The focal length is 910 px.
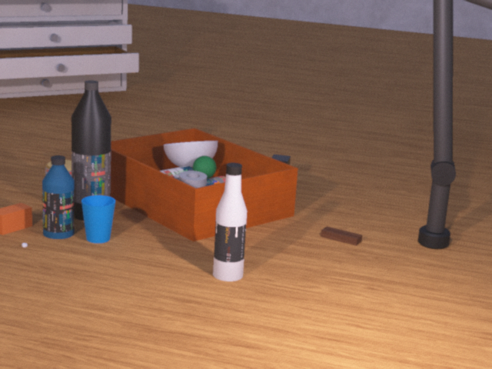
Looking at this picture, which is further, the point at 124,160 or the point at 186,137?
the point at 186,137

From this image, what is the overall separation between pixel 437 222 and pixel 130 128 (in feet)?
3.79

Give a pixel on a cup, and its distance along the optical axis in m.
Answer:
(98, 217), 1.907 m

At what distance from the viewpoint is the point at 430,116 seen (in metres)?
3.20

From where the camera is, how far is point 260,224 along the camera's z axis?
209.6 cm

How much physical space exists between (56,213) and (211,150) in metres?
0.47

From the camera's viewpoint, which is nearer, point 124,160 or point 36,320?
point 36,320

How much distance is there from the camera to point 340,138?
112.06 inches

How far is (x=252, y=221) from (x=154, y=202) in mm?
227

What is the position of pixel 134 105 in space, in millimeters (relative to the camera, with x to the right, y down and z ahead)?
(-381, -269, 3095)

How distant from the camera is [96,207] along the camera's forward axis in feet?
6.22

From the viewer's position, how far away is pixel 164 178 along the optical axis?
2.02 meters

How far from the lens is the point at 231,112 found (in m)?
3.08

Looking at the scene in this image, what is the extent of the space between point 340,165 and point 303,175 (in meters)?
0.16

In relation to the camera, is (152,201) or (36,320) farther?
(152,201)

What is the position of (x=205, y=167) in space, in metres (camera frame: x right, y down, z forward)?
(-0.096, -0.039, 2.154)

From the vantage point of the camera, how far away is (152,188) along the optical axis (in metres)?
2.06

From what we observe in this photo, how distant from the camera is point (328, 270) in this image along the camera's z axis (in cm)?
187.0
